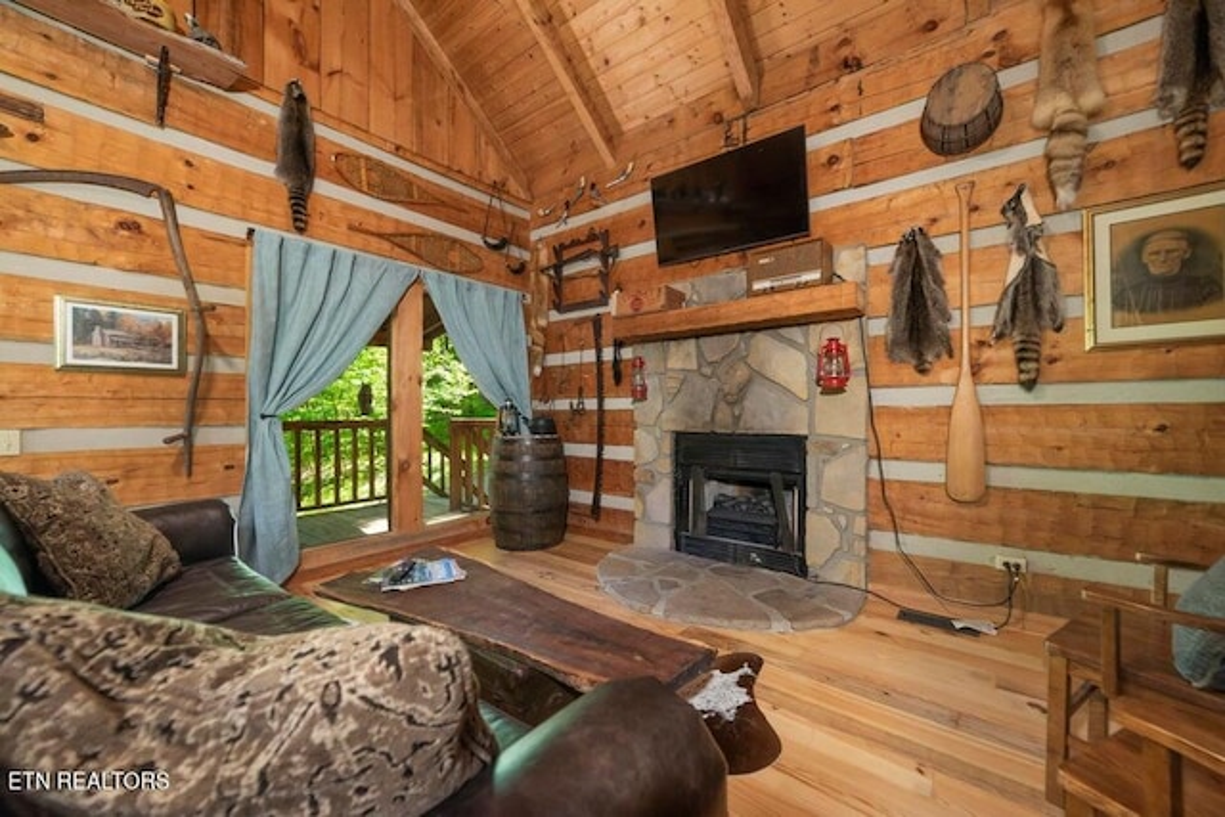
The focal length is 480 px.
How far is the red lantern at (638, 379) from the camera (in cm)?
339.6
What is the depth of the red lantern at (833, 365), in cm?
259.0
